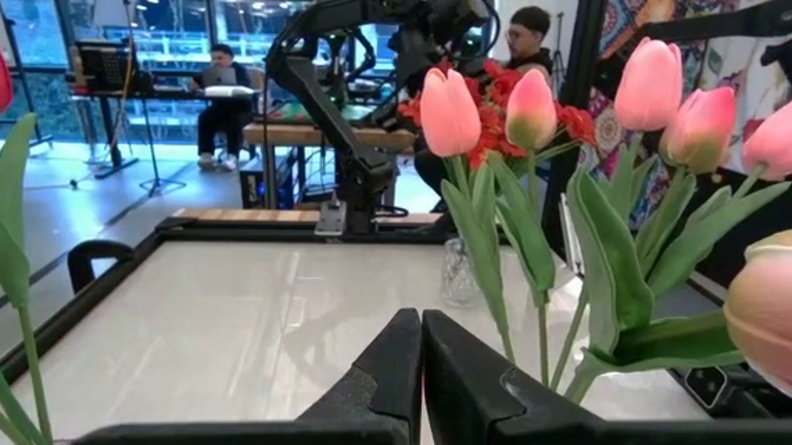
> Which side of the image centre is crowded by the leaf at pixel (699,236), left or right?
right
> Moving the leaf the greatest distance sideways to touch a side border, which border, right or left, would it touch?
left
